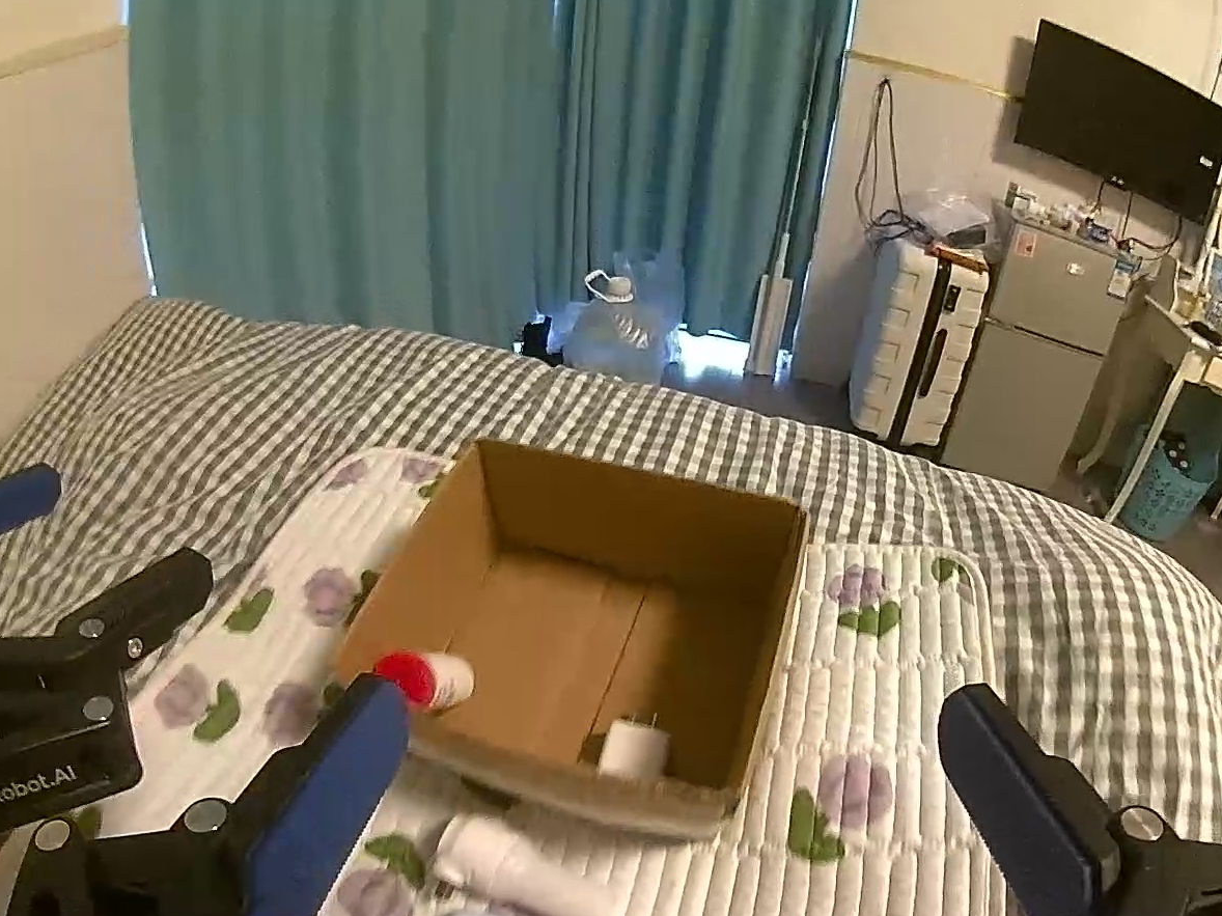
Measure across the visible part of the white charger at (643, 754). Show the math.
Actual size ≈ 3.9 cm
Edge pixels: (603, 745), (667, 760)
Size in the image = √((667 − 603)² + (760 − 745)²) = 66 px
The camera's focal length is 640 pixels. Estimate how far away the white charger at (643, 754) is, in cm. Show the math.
Depth = focal length × actual size ÷ size in the image = 640 × 3.9 ÷ 66 = 37.8 cm
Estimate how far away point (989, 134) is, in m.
1.579
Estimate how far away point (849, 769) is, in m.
0.345
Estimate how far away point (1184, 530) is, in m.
1.761
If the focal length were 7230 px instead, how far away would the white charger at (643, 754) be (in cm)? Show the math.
Depth = focal length × actual size ÷ size in the image = 7230 × 3.9 ÷ 66 = 427.2 cm
